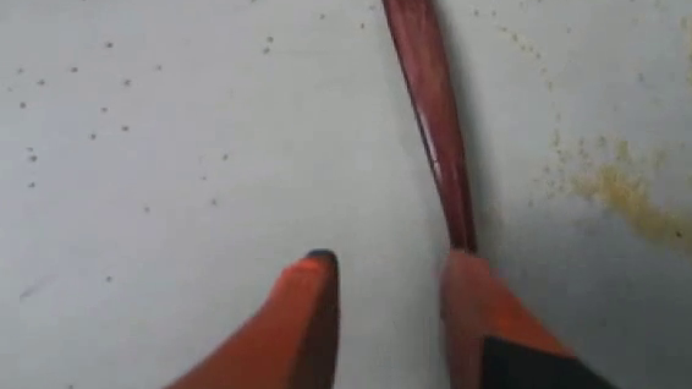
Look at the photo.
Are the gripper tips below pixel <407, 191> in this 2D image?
Yes.
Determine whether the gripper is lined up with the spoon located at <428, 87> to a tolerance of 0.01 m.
No.
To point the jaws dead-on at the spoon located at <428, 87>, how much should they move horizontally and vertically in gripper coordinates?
Right: 0.010 m and up: 0.024 m.
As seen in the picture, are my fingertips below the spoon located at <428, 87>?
Yes.
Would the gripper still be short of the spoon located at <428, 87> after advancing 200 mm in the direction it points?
No.
